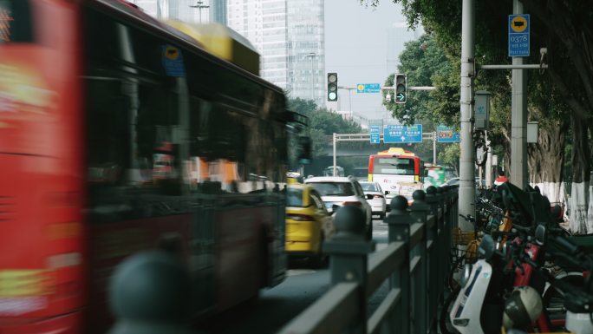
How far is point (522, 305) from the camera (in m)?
5.605
